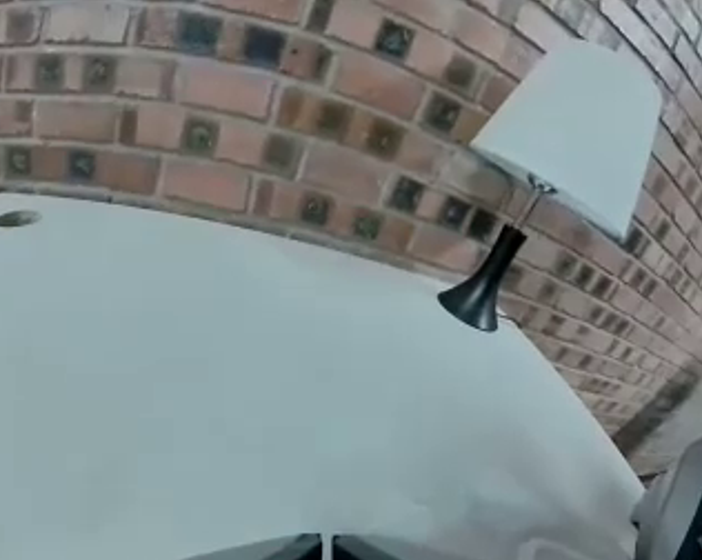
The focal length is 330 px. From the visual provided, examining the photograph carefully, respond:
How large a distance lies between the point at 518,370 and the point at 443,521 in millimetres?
277

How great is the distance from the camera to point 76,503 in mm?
98

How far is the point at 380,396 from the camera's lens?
9.72 inches

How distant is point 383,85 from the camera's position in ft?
1.410

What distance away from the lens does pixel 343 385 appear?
0.242 metres

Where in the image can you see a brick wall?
(161, 14)

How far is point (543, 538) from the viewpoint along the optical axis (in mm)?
170

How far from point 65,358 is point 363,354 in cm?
23.0

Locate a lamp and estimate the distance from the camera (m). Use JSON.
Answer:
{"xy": [563, 141], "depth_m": 0.334}

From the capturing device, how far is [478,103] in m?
0.460

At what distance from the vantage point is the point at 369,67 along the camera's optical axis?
0.417 metres

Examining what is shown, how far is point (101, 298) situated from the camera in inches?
9.05

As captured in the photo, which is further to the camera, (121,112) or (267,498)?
(121,112)

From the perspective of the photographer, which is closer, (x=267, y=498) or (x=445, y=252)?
(x=267, y=498)

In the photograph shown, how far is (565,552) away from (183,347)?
0.313m

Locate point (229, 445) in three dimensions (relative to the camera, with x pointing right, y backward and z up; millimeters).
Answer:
(-67, -160, -89)

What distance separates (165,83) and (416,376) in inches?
17.34

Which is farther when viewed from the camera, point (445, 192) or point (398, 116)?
point (445, 192)

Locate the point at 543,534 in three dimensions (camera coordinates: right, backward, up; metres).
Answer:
(0.141, -0.174, -0.166)
